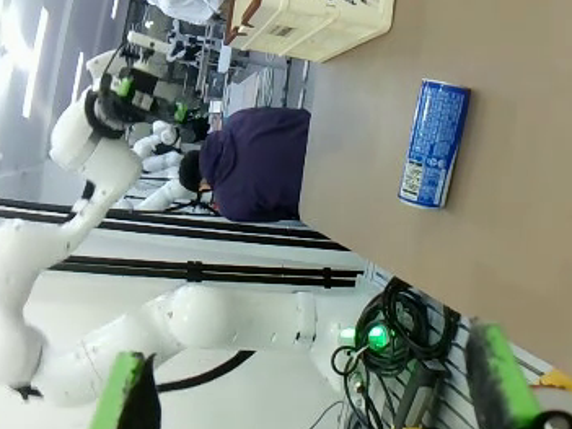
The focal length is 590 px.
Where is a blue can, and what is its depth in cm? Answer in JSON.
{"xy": [442, 103], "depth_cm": 58.4}
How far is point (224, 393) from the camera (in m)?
1.424
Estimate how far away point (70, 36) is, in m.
4.145
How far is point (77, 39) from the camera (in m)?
4.322
